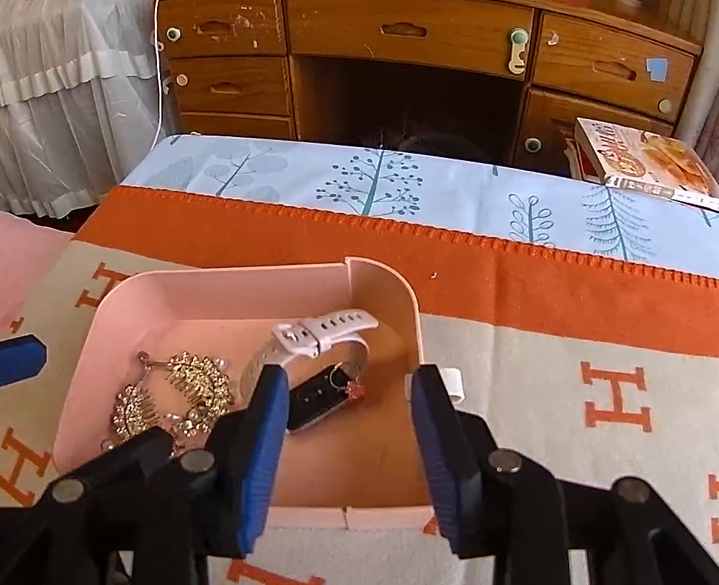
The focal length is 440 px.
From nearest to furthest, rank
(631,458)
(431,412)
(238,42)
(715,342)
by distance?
(431,412)
(631,458)
(715,342)
(238,42)

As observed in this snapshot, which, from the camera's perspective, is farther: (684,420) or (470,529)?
(684,420)

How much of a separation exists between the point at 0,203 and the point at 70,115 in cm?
69.1

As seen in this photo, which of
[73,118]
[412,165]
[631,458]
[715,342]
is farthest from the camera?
[73,118]

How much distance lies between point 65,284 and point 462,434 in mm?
323

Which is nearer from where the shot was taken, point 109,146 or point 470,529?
point 470,529

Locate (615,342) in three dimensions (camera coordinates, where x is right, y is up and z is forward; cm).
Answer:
(16.4, -3.5, 24.8)

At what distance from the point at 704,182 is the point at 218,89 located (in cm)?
102.3

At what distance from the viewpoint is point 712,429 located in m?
0.20

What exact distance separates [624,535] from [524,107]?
874mm

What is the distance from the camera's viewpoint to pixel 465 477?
0.246 feet

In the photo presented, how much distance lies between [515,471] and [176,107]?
1.22 metres

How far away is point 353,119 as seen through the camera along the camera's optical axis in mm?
1198

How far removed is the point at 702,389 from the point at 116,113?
3.984ft

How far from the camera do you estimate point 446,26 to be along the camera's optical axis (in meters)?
0.70

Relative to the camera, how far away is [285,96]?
91.0 cm

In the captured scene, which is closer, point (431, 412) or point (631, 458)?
point (431, 412)

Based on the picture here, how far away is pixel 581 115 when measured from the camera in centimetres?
73.8

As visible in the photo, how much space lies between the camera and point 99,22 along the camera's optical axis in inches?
30.18

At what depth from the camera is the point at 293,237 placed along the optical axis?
313 millimetres

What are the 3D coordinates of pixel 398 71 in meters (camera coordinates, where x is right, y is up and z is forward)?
(0.106, 0.583, 1.065)

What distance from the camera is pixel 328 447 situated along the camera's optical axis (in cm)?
21.4

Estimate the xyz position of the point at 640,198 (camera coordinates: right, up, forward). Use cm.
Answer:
(26.2, 8.3, 34.2)
